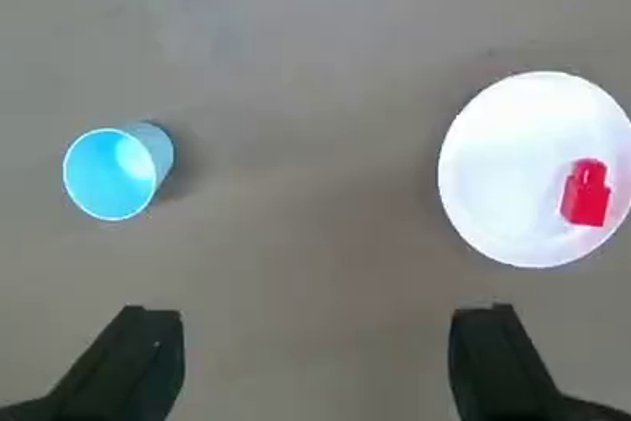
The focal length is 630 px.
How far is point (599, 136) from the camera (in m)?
0.572
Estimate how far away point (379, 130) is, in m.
0.579
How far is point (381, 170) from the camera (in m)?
0.586
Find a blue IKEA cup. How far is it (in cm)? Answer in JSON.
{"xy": [117, 167], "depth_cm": 57.2}
